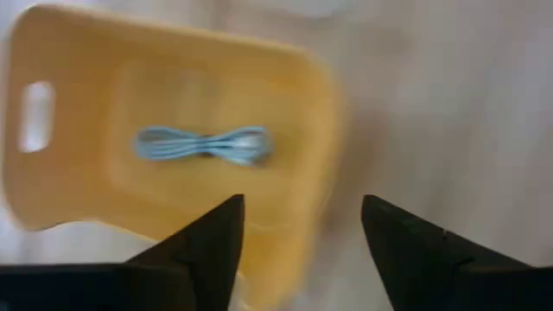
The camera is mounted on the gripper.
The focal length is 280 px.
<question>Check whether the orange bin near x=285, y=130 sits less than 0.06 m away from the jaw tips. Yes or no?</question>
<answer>no</answer>
